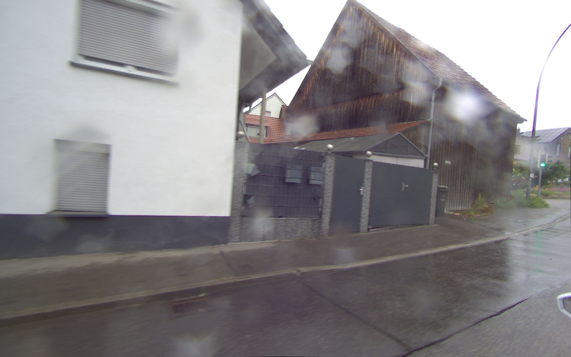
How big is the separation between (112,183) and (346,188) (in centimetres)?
488

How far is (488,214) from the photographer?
38.1 feet

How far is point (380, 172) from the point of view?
308 inches

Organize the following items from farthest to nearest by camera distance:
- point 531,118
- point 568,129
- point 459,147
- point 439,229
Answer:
point 568,129
point 531,118
point 459,147
point 439,229

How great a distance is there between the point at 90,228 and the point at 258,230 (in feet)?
9.42

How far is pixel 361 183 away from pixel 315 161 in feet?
5.27

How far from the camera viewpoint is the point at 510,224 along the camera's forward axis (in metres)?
9.64

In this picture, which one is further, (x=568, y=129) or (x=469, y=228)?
(x=568, y=129)

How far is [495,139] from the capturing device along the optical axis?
1534 centimetres

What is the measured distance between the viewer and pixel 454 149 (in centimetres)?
1270

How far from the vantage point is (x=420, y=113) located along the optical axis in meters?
11.5

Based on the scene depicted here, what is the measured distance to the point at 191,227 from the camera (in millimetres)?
5261

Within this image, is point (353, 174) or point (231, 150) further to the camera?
point (353, 174)

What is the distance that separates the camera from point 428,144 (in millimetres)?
11523

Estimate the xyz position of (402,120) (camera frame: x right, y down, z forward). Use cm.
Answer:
(474, -237, 1207)

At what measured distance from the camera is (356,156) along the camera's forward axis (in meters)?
7.77

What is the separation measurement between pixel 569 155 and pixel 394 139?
6861cm

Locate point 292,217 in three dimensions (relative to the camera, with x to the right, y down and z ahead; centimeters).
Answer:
(11, 75, 629)

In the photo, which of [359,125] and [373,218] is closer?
[373,218]

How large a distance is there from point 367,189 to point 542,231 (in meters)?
5.91

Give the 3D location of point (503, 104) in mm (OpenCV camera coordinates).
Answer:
(12330, -4193, 16718)

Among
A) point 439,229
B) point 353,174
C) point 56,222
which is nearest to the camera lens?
point 56,222

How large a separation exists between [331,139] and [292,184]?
6854mm
